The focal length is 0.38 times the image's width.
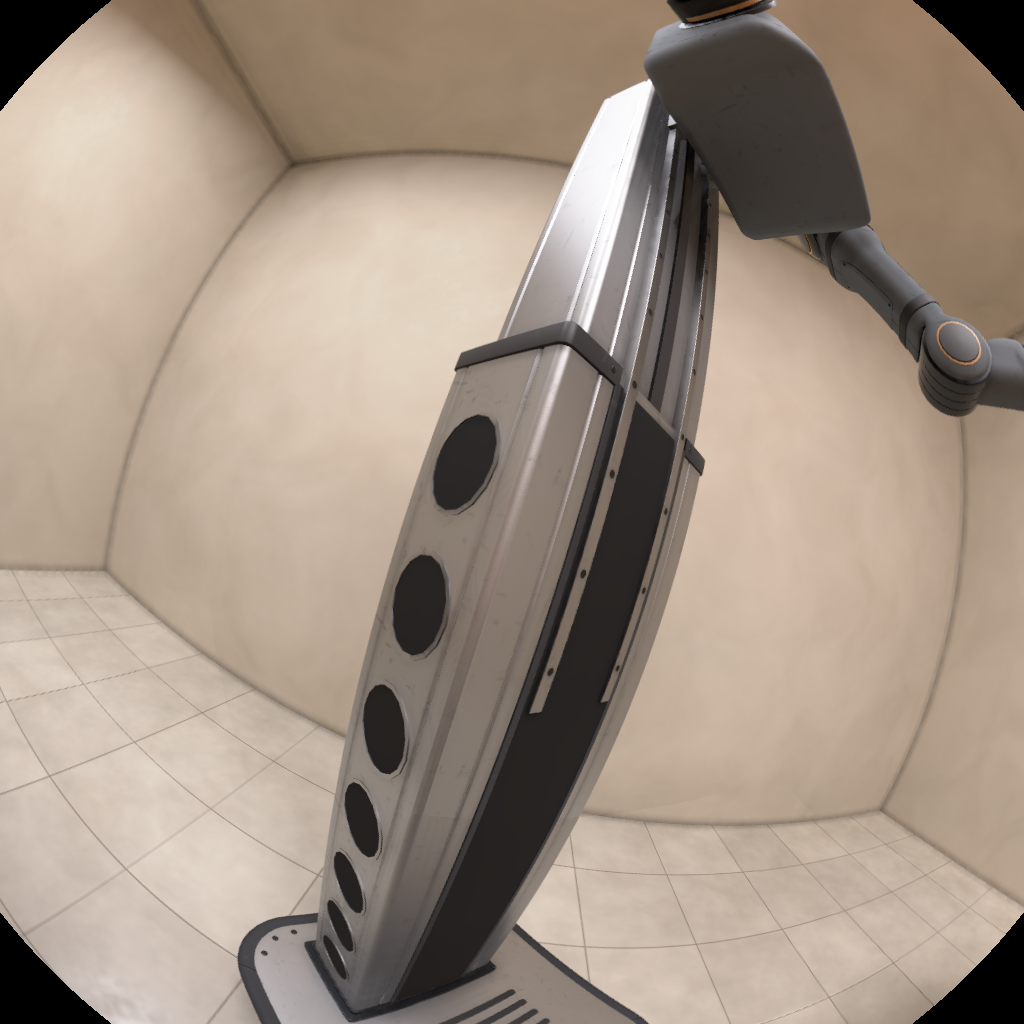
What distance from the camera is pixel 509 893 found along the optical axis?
0.804 ft

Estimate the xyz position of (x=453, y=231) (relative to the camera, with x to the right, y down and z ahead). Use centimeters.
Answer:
(-23.7, -113.4, 129.2)

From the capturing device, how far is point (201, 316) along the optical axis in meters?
1.330

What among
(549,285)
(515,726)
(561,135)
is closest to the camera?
(515,726)

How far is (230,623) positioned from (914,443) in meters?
3.039

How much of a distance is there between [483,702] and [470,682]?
18mm

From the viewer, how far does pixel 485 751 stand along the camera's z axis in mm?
193

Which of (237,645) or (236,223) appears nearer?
(237,645)

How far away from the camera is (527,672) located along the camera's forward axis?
205 millimetres

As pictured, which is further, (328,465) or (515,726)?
(328,465)

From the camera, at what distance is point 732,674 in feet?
3.547

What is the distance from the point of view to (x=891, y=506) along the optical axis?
1.101 meters

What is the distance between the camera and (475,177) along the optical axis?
132.9cm

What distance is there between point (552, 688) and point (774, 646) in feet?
4.194

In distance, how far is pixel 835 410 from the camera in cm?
115.3

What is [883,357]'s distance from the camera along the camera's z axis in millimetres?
1166

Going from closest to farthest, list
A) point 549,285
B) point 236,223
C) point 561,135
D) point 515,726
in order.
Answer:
point 515,726 → point 549,285 → point 561,135 → point 236,223

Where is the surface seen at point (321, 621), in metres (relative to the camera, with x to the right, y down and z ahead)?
(-0.630, 0.362, 1.157)

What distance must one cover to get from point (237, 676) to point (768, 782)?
2.077 meters

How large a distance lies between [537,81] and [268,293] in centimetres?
146.2

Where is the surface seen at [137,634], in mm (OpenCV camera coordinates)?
(-1477, 483, 985)

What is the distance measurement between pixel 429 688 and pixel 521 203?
1784 millimetres
